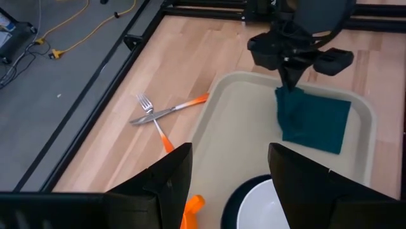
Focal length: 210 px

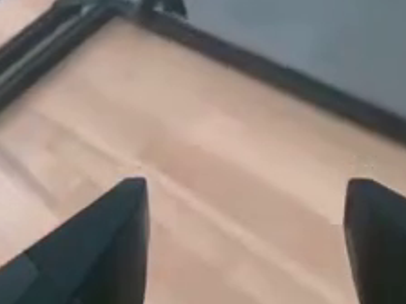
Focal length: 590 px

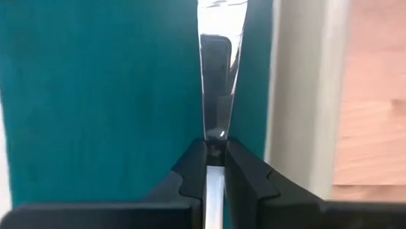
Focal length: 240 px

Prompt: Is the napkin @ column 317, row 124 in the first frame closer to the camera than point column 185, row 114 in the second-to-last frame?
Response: Yes.

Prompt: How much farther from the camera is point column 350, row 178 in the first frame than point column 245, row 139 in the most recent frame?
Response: 26.0 cm.

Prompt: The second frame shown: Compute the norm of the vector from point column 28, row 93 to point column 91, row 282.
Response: Approx. 65.8 cm.

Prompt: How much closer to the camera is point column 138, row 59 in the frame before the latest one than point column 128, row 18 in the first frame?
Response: 174.5 cm.

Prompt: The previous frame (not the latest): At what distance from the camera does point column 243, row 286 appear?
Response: Approx. 49.1 cm.

